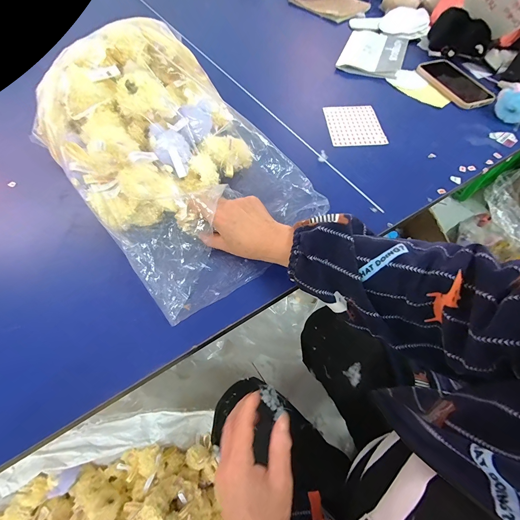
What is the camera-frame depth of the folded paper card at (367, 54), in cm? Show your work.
Opposite edges: (342, 49), (403, 61)
Actual span parallel to the image plane ≈ 15.0 cm
Span in the image = sqrt((403 - 342)^2 + (61 - 49)^2) = 62 px
Focal length ≈ 270 px
Distance from the camera = focal length * actual span / span in the image = 270 * 15.0 / 62 = 65.3 cm
